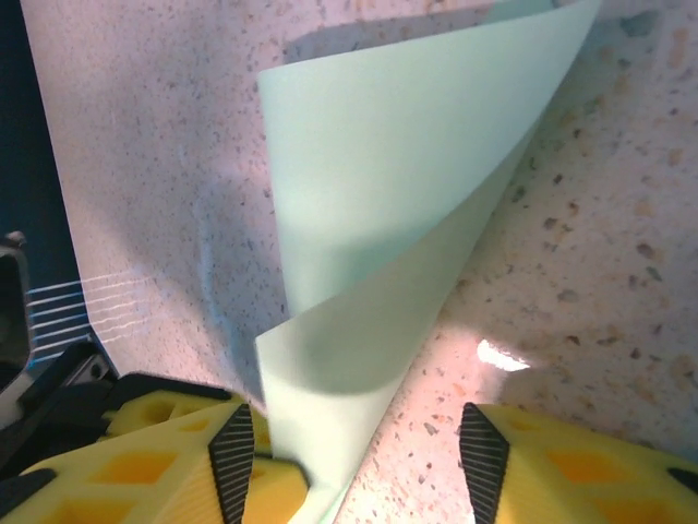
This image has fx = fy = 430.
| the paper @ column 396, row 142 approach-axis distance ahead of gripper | 2.9cm. |
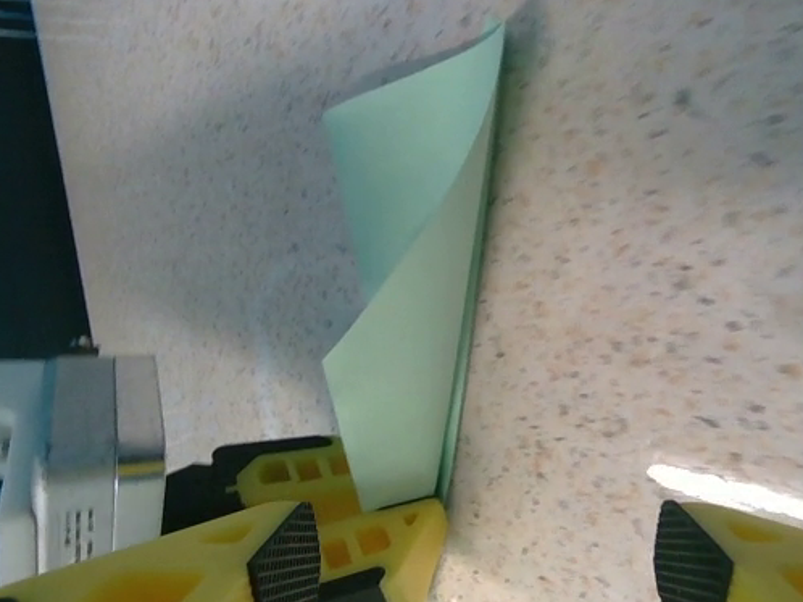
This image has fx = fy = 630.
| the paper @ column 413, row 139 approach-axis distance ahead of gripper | 13.1cm. |
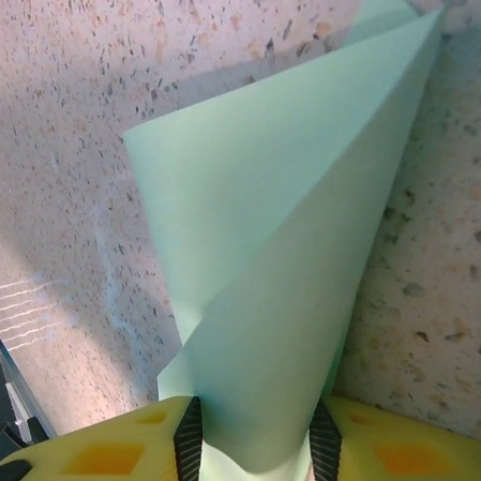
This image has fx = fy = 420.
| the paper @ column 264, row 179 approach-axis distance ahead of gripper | 1.8cm. |
